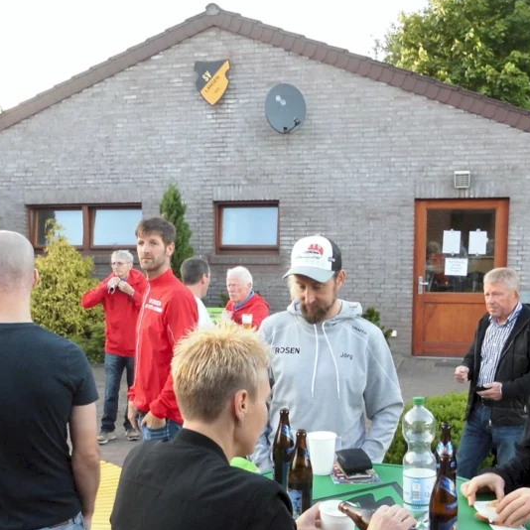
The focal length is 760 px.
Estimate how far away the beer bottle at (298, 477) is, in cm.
208.0
